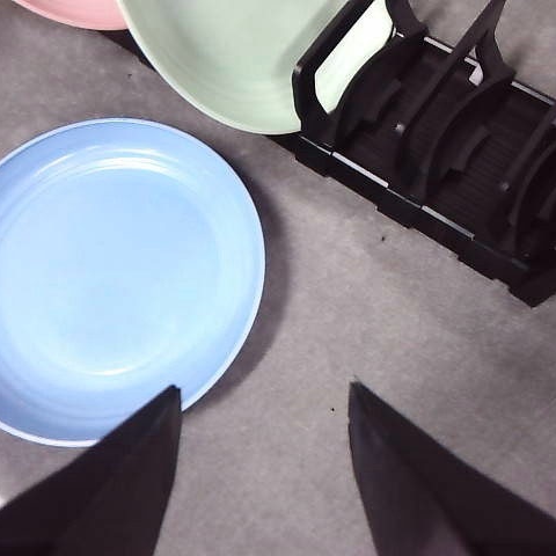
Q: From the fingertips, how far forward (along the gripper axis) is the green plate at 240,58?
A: approximately 0.230 metres
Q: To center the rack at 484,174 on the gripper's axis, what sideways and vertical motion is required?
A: 0.134 metres right and 0.015 metres up
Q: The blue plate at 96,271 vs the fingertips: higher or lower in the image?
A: higher
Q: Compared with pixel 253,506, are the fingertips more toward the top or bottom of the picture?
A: top
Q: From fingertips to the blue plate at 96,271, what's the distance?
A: approximately 0.229 metres
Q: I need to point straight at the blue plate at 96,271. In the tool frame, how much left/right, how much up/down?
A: 0.103 metres left and 0.043 metres down
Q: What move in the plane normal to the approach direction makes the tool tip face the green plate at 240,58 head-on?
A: 0.013 metres left and 0.080 metres up
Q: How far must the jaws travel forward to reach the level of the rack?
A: approximately 0.214 metres
